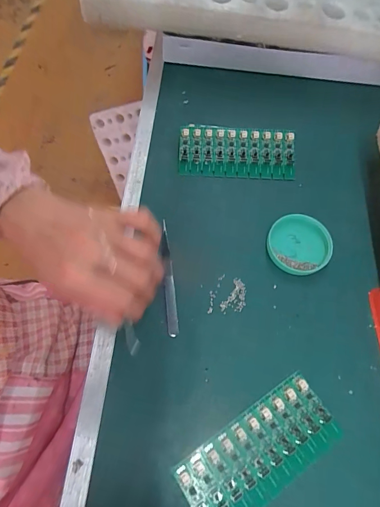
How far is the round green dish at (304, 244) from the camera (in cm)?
34.0
